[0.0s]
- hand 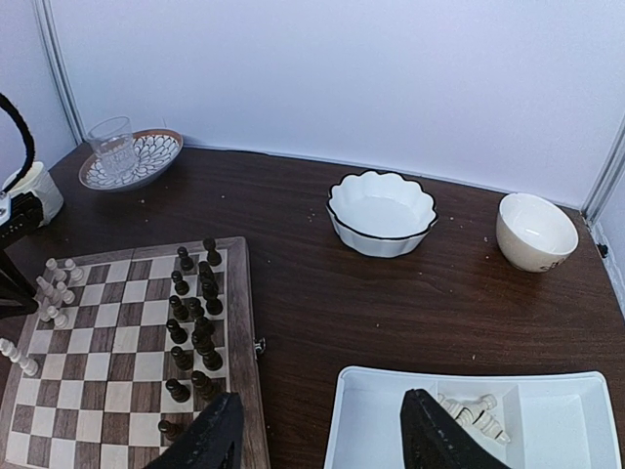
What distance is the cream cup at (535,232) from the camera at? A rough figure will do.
about 39 cm
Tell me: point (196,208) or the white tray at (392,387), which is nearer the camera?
the white tray at (392,387)
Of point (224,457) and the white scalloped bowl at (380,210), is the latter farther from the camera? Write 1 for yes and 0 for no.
1
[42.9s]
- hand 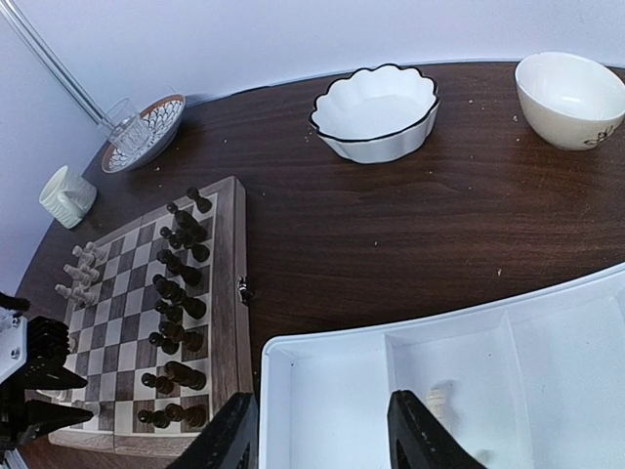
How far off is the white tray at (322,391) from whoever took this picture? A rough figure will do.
about 22 cm
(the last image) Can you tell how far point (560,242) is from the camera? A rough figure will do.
about 22 cm
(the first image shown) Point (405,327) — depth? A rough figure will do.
about 33 cm
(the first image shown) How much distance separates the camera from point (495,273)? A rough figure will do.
about 38 cm
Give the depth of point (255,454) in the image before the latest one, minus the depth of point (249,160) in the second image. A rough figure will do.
-20 cm
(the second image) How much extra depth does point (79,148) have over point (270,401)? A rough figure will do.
about 51 cm
